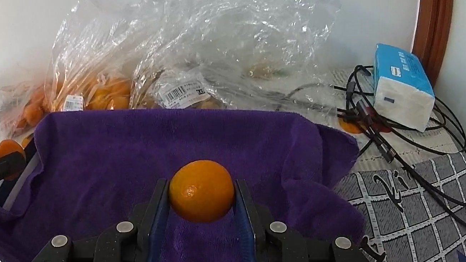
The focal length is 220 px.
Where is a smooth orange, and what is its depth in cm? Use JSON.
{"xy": [201, 191], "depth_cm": 10.1}
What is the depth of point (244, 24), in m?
0.232
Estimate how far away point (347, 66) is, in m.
0.316
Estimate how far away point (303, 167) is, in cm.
15.2
